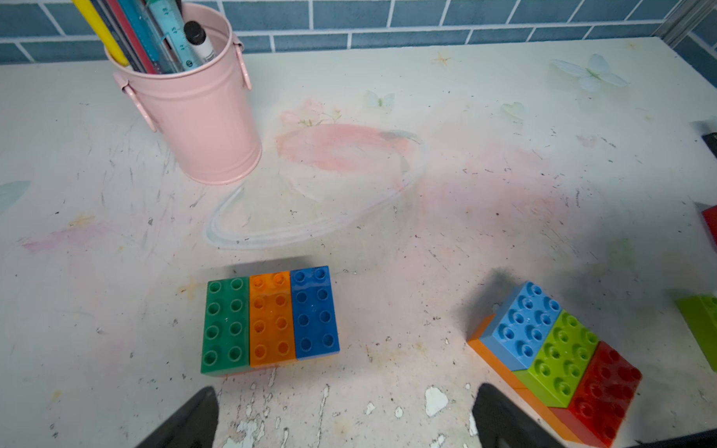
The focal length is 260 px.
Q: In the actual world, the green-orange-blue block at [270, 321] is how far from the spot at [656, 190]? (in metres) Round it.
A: Looks like 0.49 metres.
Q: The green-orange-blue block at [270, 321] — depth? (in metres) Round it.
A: 0.19 metres, roughly.
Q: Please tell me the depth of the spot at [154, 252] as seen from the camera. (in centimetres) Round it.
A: It's 25 centimetres away.
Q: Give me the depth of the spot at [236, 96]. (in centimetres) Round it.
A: 24 centimetres, roughly.
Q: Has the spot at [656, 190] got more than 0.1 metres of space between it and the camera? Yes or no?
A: yes
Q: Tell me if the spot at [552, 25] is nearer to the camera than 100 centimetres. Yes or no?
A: yes
